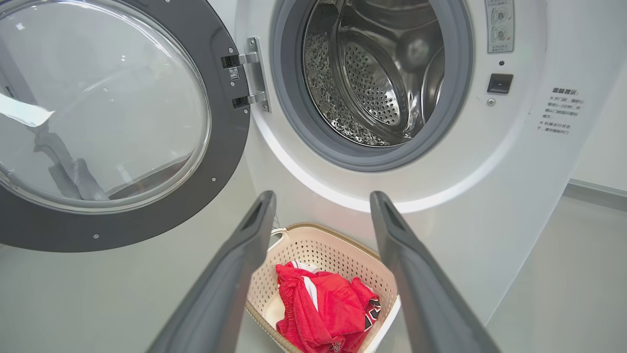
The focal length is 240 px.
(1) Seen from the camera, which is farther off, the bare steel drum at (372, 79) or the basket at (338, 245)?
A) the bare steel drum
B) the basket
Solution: A
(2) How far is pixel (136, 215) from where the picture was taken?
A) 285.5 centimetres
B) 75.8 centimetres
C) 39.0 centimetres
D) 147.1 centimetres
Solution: C
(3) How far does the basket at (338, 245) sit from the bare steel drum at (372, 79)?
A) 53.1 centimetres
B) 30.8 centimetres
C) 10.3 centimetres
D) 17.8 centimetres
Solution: A
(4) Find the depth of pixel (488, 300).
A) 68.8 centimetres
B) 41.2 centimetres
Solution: B
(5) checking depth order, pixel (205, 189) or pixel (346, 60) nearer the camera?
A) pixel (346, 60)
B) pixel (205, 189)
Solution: B
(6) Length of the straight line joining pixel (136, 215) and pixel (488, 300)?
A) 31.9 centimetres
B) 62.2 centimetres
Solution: B
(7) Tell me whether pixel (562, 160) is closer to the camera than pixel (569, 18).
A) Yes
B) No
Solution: B
